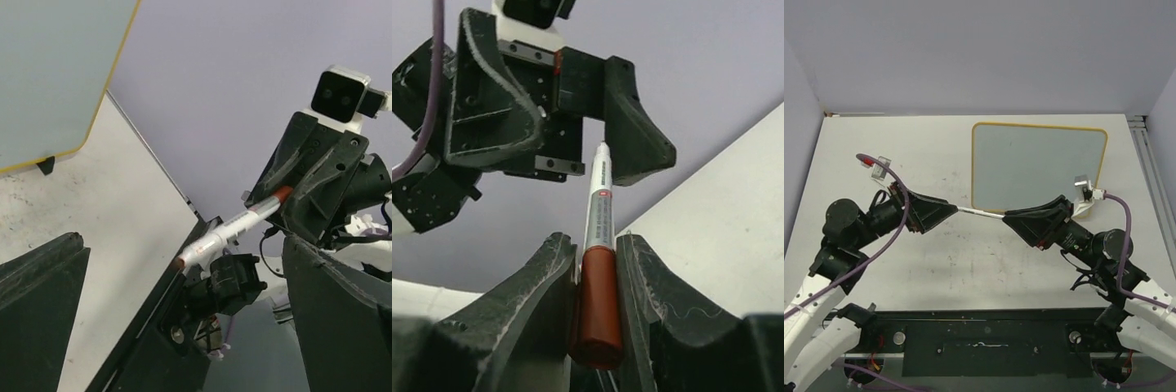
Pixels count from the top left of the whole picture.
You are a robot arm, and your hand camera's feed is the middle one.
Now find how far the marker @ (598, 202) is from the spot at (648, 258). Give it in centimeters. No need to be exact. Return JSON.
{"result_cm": 7}
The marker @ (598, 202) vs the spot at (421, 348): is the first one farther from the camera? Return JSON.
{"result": true}
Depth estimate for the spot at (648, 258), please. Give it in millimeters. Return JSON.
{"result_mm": 113}
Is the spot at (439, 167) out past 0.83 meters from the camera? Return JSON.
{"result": false}
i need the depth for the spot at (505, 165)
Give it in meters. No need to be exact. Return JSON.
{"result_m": 0.29}
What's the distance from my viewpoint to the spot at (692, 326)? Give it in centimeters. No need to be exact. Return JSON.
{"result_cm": 7}
